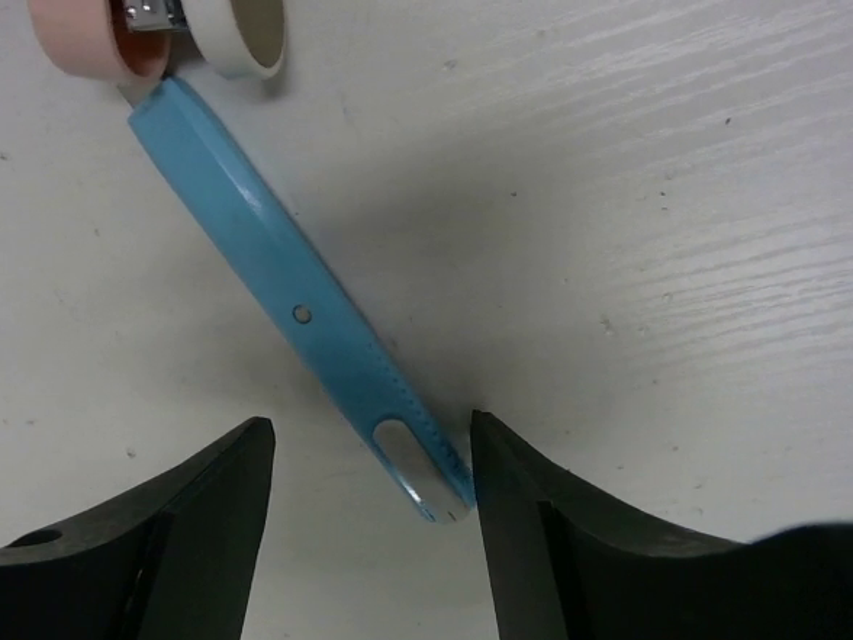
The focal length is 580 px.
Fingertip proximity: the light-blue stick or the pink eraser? the light-blue stick
